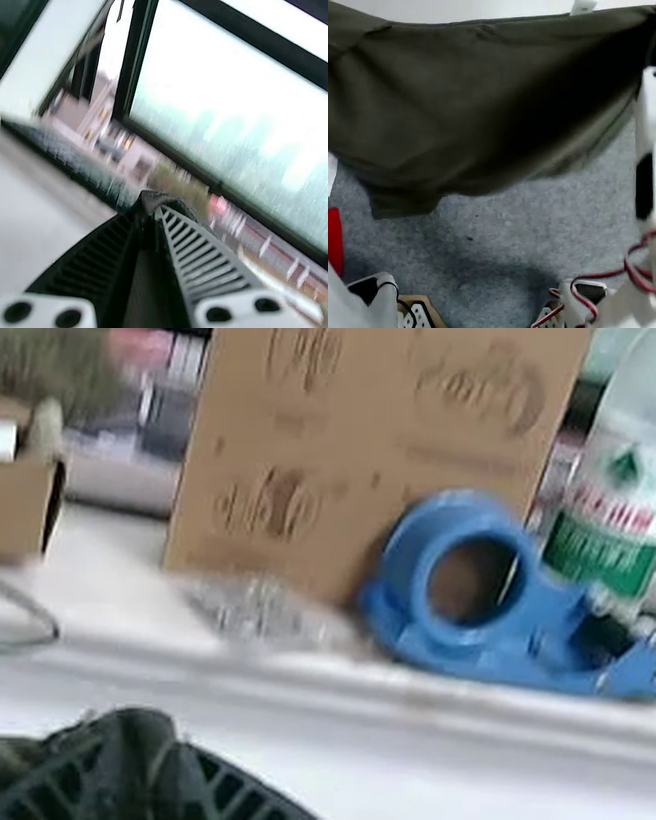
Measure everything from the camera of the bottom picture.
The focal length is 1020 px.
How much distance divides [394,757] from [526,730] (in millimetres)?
72

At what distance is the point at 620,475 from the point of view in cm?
55.4

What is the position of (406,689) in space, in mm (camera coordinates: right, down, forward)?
(40, 58, 523)

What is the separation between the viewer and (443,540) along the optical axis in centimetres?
50.7

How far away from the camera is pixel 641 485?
0.552 metres

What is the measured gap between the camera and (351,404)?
53.0 cm

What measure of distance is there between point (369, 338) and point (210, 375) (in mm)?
82

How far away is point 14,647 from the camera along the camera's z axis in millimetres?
477

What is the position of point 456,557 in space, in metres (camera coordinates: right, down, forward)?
(0.068, -0.009, 0.550)

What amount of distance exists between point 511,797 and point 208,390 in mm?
280

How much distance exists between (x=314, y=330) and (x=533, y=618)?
18.6 cm

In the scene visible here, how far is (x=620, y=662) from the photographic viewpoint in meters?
0.546

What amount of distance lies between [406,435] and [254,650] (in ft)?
0.458

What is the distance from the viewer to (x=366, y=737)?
0.551 meters

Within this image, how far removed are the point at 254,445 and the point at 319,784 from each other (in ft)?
0.611

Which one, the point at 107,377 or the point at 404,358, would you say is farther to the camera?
the point at 107,377

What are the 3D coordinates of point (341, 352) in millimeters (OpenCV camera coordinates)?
(6, -112, 520)

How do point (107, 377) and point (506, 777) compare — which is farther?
point (107, 377)

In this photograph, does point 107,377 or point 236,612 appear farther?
point 107,377

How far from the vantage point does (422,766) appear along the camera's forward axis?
0.564 meters

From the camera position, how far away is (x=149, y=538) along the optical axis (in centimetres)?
59.3
